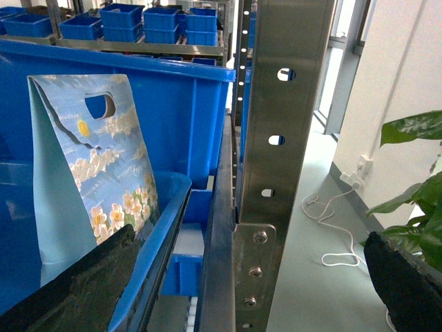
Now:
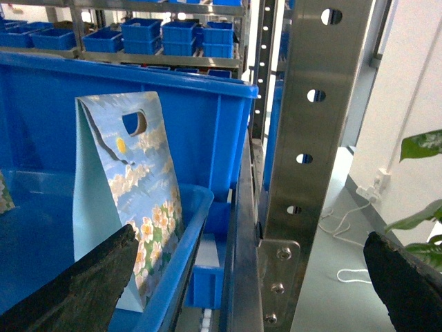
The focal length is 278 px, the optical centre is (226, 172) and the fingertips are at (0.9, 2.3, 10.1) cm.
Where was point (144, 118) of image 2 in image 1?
[112, 102]
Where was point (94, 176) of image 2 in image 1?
[53, 161]
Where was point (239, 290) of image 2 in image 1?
[214, 274]
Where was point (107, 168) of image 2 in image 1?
[67, 152]
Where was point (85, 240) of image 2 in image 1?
[50, 228]
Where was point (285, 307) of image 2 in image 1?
[264, 290]
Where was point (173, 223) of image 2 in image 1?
[148, 209]
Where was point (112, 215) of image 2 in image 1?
[76, 201]
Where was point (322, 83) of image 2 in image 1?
[291, 65]
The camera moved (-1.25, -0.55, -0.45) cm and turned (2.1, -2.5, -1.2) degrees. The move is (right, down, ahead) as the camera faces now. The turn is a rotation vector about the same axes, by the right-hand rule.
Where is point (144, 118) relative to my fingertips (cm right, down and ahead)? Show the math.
Same point in image 1: (112, 102)
Lens distortion: small
Corrected for the turn = (112, 102) rotated by (-2.1, 2.5, 1.2) degrees = (128, 112)
Disparity in x = 128 - 144 = -16 px
Pixels from centre = 128 - 226 = -98 px
Depth = (focal length * move right - pixels from centre * move ahead) / disparity = (278 * (-1.25) - (-98) * (-0.45)) / (-16) = (-347.5 - 44.1) / (-16) = -391.6 / (-16) = 24.5 cm
Right of the camera = (x - centre x) * depth / focal length = (144 - 226) * 24.5 / 278 = -7.2 cm
Down from the camera = (y - centre y) * depth / focal length = (118 - 172) * 24.5 / 278 = -4.8 cm
Offset = (right, down, depth) - fingertips = (-7.2, -4.8, 24.5) - (0.9, 2.3, 10.1) = (-8.1, -7.1, 14.4) cm
Between the fingers? no
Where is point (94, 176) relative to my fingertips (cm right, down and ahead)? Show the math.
Same point in image 1: (53, 161)
Lens distortion: small
Corrected for the turn = (53, 161) rotated by (-2.1, 2.5, 1.2) degrees = (70, 168)
Disparity in x = 70 - 94 = -24 px
Pixels from centre = 70 - 226 = -156 px
Depth = (focal length * move right - pixels from centre * move ahead) / disparity = (278 * (-1.25) - (-156) * (-0.45)) / (-24) = (-347.5 - 70.2) / (-24) = -417.7 / (-24) = 17.4 cm
Right of the camera = (x - centre x) * depth / focal length = (94 - 226) * 17.4 / 278 = -8.3 cm
Down from the camera = (y - centre y) * depth / focal length = (176 - 172) * 17.4 / 278 = 0.3 cm
Offset = (right, down, depth) - fingertips = (-8.3, 0.3, 17.4) - (0.9, 2.3, 10.1) = (-9.2, -2.0, 7.3) cm
Between the fingers? no
